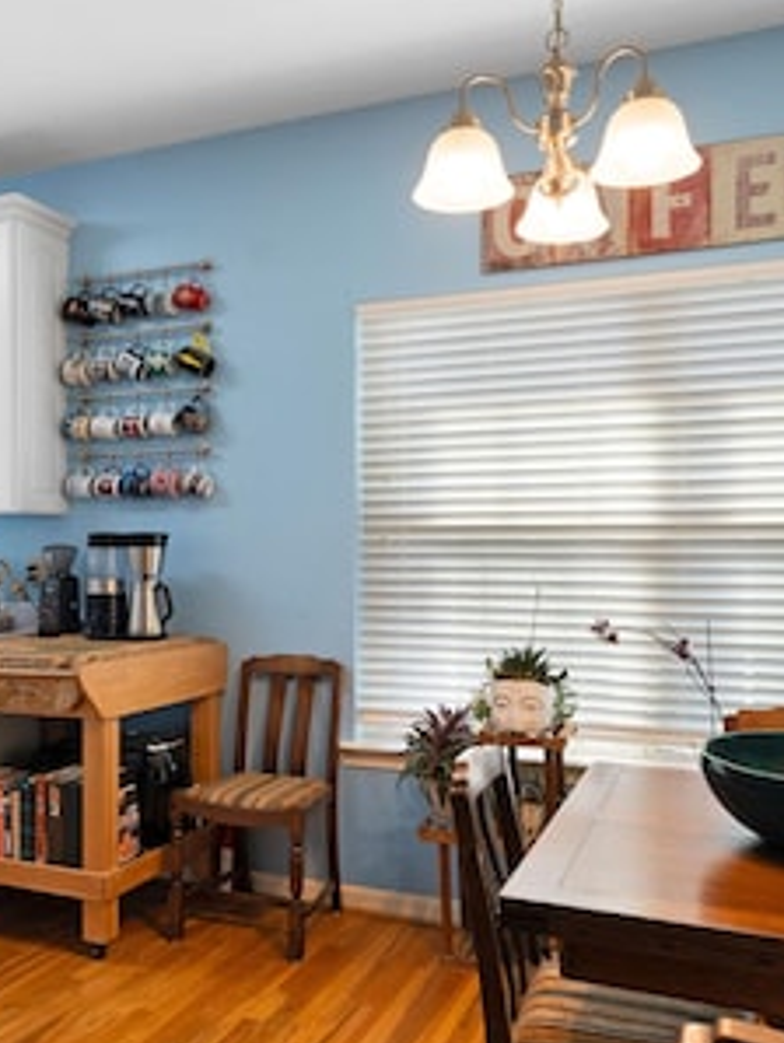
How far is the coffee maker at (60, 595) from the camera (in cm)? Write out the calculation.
Edge pixels: (55, 543), (61, 635)
True size: about 33.1 cm
Size in the image = sqrt((61 - 55)^2 + (635 - 543)^2) = 92 px
Focal length: about 1030 px
Depth = focal length * true size / size in the image = 1030 * 33.1 / 92 = 370.6 cm
